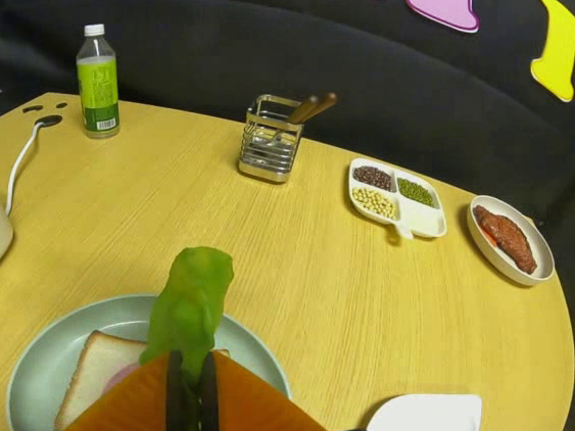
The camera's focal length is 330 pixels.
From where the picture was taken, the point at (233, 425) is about 3.3 inches away.
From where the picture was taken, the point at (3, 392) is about 5.9 inches away.
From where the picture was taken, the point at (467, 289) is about 15.5 inches away.
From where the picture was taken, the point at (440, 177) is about 27.3 inches away.
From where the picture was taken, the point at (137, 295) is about 9.1 inches away.
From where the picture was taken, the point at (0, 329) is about 7.5 inches away.
